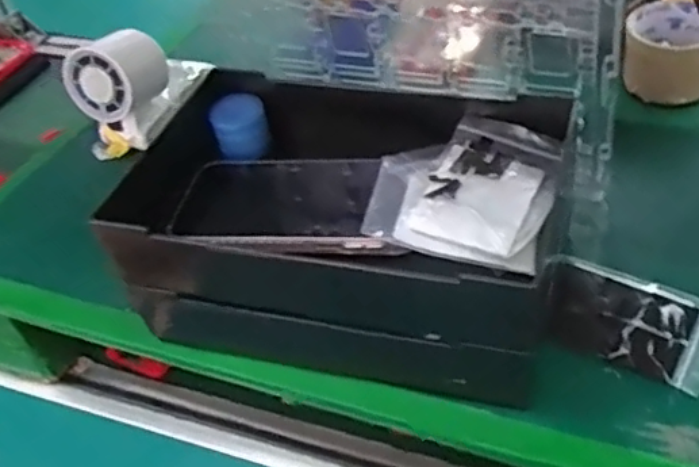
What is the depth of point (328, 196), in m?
0.450
